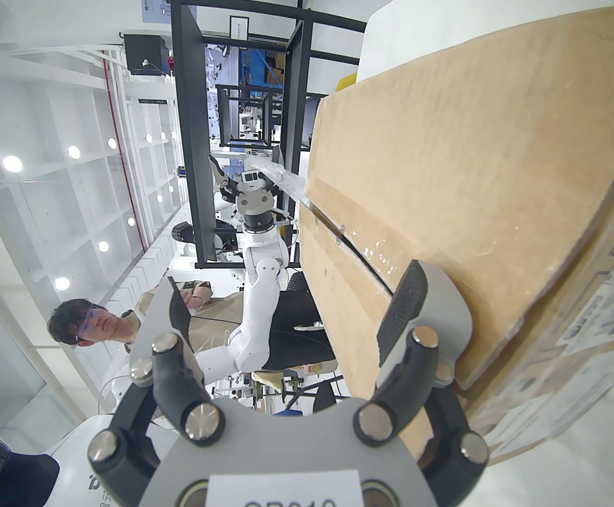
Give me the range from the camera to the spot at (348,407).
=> 6.0 cm
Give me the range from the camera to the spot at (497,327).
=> 7.8 cm
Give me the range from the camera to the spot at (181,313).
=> 9.5 cm
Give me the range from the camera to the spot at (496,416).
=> 10.0 cm
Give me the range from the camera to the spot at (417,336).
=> 7.2 cm
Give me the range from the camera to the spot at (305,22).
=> 59.3 cm
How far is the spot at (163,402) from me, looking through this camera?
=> 6.4 cm
